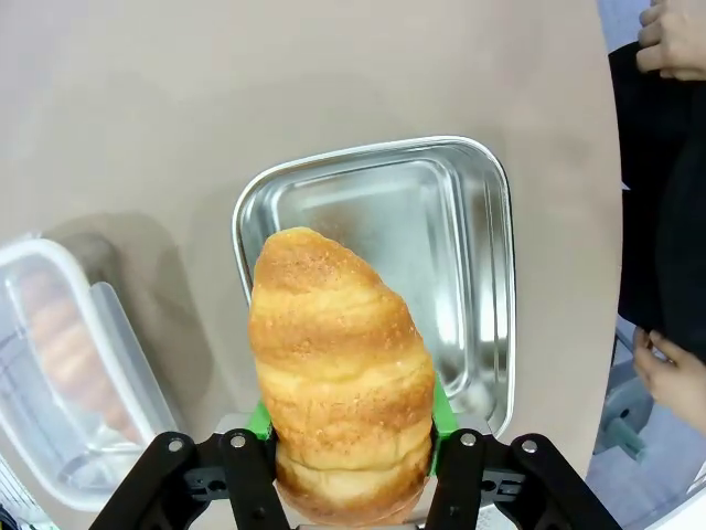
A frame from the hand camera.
- Quick one: depth of pixel (119,122)? Report lengths in millimetres. Just the number.
= 198
- Is the open steel airtight container at pixel (463,243) farther from the camera than the golden croissant-shaped bread at pixel (337,364)?
= Yep.
- how far apart pixel (338,437) and the golden croissant-shaped bread at pixel (337,364)
Report lengths in millimetres. Just the number.
= 19
- Determine whether pixel (616,419) or pixel (575,257) is closer to the camera.
= pixel (575,257)
- Pixel (128,160): how much farther than pixel (577,480)? Report lengths in millimetres. Just the number.
= 127
- Please determine how far apart the open steel airtight container at pixel (463,243) and pixel (616,419) are. Report lengths in millimetres. Just the number.
= 1081
- Which one is less deep in the scene, pixel (284,43) or pixel (338,437)?
= pixel (338,437)
- Pixel (128,160) is how far from pixel (119,122)? Report lengths in millimetres. Just the number.
= 25
